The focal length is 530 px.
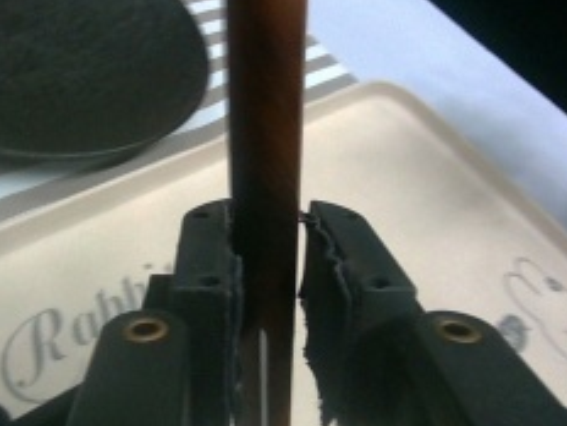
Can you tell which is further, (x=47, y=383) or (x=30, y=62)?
(x=30, y=62)

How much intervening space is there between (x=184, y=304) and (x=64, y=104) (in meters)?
0.215

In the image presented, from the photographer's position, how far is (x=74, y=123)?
0.246 m

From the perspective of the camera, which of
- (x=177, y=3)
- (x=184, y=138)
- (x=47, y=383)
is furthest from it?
(x=177, y=3)

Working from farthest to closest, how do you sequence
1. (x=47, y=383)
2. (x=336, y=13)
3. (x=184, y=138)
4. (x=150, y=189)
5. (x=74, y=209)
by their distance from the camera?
(x=336, y=13) > (x=184, y=138) > (x=150, y=189) > (x=74, y=209) > (x=47, y=383)

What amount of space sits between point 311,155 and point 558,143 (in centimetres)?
29.7

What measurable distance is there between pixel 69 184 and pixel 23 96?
0.052m

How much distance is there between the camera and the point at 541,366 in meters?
0.314

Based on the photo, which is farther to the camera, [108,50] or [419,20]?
[419,20]

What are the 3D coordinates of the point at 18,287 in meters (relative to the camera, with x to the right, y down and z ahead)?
(-0.104, 0.029, 0.195)

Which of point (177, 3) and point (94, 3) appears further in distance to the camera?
point (177, 3)

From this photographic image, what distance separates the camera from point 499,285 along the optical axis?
0.341m

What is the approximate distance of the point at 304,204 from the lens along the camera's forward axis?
303mm

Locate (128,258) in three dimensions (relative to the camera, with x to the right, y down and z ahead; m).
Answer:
(-0.069, 0.020, 0.227)

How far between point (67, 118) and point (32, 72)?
0.124 feet

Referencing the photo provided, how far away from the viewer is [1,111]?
0.767ft

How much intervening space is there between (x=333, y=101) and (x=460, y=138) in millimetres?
108

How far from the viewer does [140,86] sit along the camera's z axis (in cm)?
28.3

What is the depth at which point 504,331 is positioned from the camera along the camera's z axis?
31.6cm

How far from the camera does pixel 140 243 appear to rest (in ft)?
0.771

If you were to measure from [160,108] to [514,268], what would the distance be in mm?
246

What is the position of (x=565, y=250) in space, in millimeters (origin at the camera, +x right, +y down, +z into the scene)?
(196, 27, 396)

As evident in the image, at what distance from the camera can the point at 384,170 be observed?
1.184ft
